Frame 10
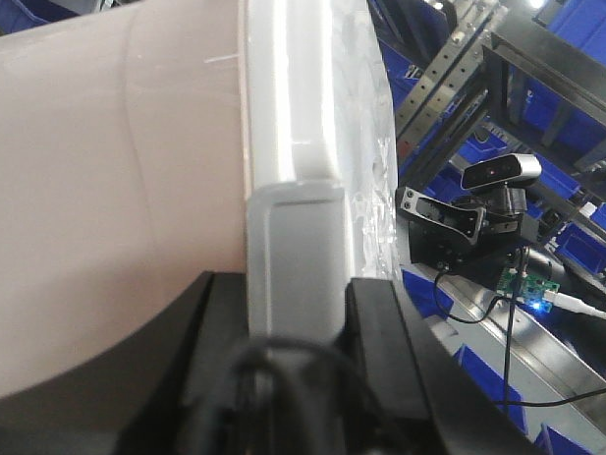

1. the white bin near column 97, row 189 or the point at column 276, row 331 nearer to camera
The point at column 276, row 331 is nearer.
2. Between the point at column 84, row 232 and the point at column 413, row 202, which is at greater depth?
Probably the point at column 413, row 202.
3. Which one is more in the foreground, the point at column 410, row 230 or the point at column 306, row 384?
That's the point at column 306, row 384.
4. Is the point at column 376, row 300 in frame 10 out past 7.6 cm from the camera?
yes
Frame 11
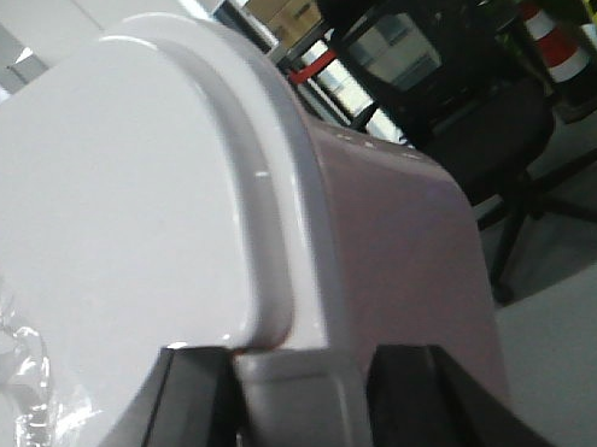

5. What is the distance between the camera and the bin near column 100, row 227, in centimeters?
Roughly 13.0 cm from the viewpoint.
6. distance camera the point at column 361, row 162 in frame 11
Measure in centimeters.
It's roughly 14.9 cm from the lens.
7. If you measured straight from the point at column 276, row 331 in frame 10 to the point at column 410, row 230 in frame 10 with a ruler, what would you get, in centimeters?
36.5 cm
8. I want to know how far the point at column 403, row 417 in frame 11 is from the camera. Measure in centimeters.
Around 8.7 cm.
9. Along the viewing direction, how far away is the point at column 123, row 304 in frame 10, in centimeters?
The point at column 123, row 304 in frame 10 sits about 13.3 cm away.
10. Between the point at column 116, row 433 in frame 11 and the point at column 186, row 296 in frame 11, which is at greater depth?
The point at column 186, row 296 in frame 11 is further away.
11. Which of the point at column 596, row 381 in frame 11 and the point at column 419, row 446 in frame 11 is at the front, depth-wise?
Looks like the point at column 419, row 446 in frame 11.
